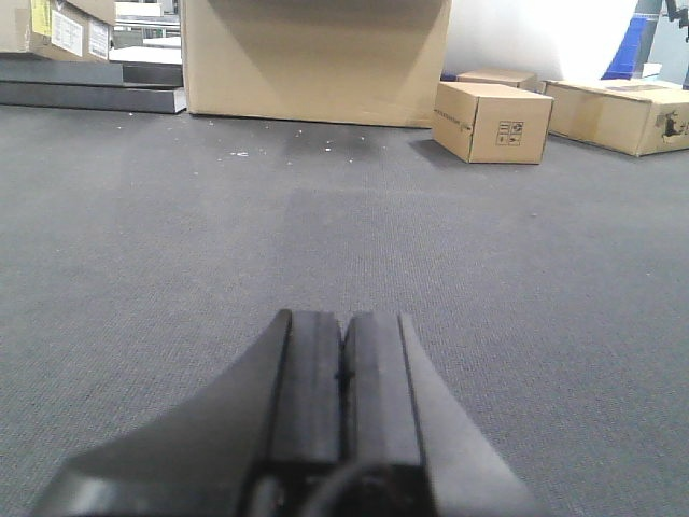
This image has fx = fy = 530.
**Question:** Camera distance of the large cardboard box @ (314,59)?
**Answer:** The camera is separated from the large cardboard box @ (314,59) by 35.3 inches.

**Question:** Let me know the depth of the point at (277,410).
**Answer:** In camera coordinates, the point at (277,410) has a depth of 3.5 inches.

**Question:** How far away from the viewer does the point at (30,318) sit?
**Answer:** The depth of the point at (30,318) is 13.9 inches.

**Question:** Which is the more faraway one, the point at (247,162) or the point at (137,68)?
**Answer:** Of the pair the point at (247,162) and the point at (137,68), the one farther out is the point at (137,68).

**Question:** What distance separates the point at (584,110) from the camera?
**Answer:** The distance from the camera to the point at (584,110) comes out to 35.7 inches.

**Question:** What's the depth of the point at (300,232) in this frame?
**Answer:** From where the picture was taken, the point at (300,232) is about 19.9 inches away.

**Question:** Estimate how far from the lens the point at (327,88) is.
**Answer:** The depth of the point at (327,88) is 36.0 inches.

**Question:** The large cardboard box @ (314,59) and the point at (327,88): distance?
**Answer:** Going straight from the large cardboard box @ (314,59) to the point at (327,88) covers 2.0 inches.

